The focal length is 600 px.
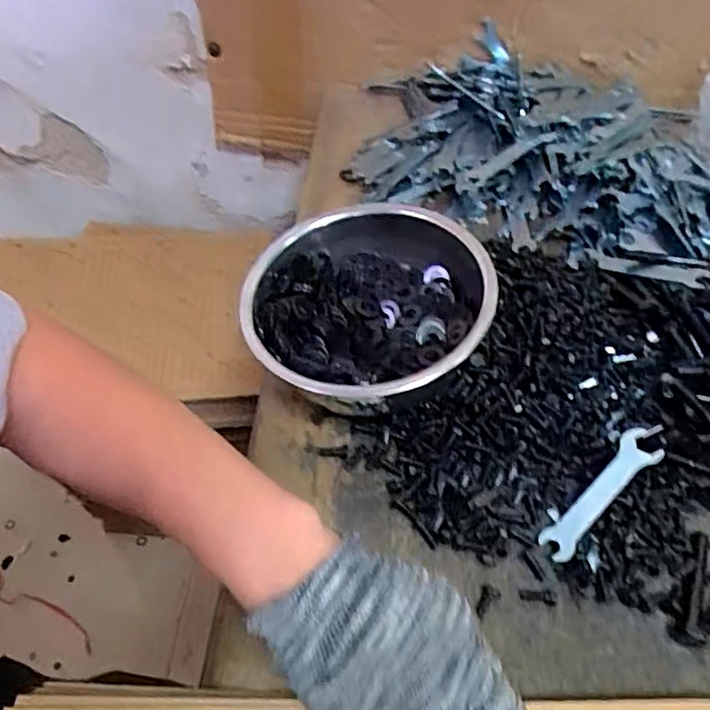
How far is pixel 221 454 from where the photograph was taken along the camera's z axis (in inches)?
11.94

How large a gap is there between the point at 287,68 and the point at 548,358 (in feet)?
1.629

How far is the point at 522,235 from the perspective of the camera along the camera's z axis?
57.8 centimetres

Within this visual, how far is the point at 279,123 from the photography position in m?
0.788

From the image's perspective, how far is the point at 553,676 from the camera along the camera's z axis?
32.8 cm

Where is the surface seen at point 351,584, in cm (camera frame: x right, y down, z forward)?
(-0.1, 10.1, 26.0)

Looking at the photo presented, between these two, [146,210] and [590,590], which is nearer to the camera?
[590,590]

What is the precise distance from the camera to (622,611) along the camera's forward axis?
0.352 metres

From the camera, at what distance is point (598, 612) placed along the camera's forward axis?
0.352 metres

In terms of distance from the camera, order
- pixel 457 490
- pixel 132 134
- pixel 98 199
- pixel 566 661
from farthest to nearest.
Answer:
pixel 98 199 → pixel 132 134 → pixel 457 490 → pixel 566 661

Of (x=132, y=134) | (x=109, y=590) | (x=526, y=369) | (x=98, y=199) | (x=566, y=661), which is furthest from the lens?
(x=109, y=590)

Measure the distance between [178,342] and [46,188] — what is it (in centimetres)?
36.4

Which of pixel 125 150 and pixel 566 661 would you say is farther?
pixel 125 150

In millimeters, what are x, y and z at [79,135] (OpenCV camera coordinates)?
(-372, -297, 838)

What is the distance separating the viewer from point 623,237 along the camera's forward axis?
1.796 feet

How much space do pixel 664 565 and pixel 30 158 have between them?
0.922 metres

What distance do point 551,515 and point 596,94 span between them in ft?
1.656

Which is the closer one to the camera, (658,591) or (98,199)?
(658,591)

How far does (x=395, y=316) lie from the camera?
0.459m

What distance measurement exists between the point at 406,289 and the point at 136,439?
245mm

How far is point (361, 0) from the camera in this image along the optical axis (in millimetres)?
678

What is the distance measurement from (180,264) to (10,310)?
53.5 centimetres

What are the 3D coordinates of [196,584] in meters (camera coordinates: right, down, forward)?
(-0.290, 0.423, 1.104)
